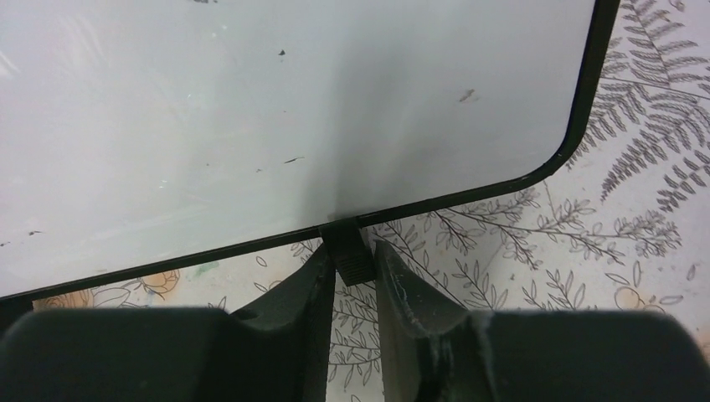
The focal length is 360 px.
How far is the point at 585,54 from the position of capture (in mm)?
91

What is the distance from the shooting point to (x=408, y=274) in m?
0.106

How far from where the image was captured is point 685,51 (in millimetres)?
147

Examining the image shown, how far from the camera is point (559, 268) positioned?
14.3 centimetres

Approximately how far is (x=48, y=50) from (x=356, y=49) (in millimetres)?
67

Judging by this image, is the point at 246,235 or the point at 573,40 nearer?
the point at 573,40

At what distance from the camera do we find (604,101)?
0.149 m

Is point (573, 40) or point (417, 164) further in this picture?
point (417, 164)

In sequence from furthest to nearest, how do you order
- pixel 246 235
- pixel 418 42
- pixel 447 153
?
pixel 246 235 → pixel 447 153 → pixel 418 42

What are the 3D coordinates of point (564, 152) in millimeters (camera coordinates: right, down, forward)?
(66, -17, 115)

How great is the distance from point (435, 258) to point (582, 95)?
79 millimetres

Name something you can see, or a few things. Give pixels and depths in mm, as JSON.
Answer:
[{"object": "whiteboard", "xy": [276, 117], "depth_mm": 94}]

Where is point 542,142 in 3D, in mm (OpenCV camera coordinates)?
(56, -19, 110)

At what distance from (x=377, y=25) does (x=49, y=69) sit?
0.074 meters

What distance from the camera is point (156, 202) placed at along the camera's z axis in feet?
0.373

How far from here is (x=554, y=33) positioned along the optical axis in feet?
0.281

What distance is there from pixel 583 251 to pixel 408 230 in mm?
70

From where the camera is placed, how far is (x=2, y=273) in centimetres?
13.4
